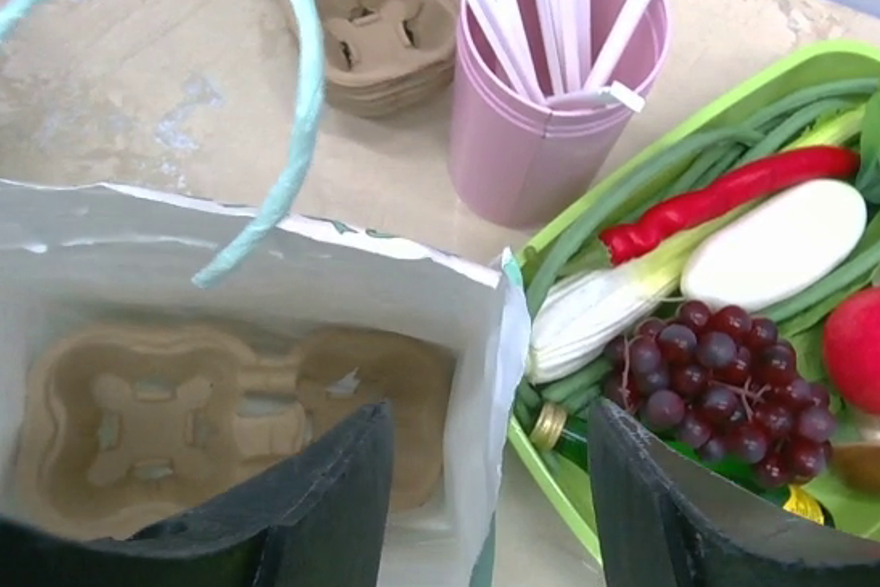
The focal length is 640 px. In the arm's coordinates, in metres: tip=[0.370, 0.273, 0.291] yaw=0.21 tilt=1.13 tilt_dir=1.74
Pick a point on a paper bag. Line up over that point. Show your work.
Paper bag: at (61, 261)
Where the gripper would land: (455, 465)
Gap right in the image ≈ -0.145 m
Gap up in the image ≈ 0.060 m
Image right, in the arm's axes = (cos(yaw), sin(yaw)) = (cos(0.21), sin(0.21)) = (0.978, 0.208)
Image up, in the arm's axes = (-sin(yaw), cos(yaw)) = (-0.208, 0.978)
Move = gap right · image right + gap up · image up = -0.145 · (0.978, 0.208) + 0.060 · (-0.208, 0.978) = (-0.154, 0.029) m
Goal = tip + move = (0.370, 0.273) + (-0.154, 0.029) = (0.216, 0.302) m
Length of the move = √((-0.154)² + 0.029²) = 0.157 m
Lined up before the move (within 0.02 m)? 0.157 ≥ 0.02, so no
